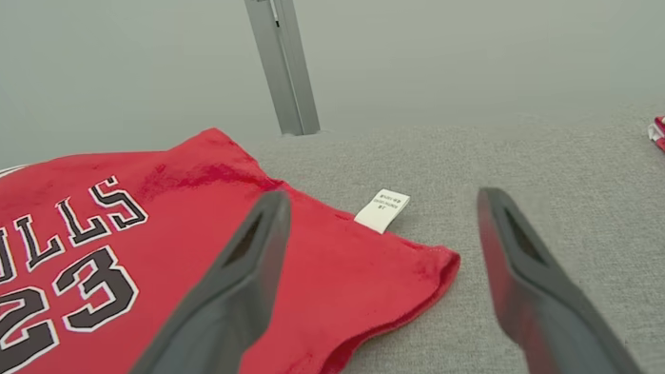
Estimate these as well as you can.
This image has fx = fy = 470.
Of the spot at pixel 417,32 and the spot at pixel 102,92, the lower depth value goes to the spot at pixel 417,32.
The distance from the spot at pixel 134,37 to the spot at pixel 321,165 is 21.5 in.
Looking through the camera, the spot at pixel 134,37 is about 31.2 in away.
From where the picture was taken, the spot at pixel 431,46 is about 28.3 in away.
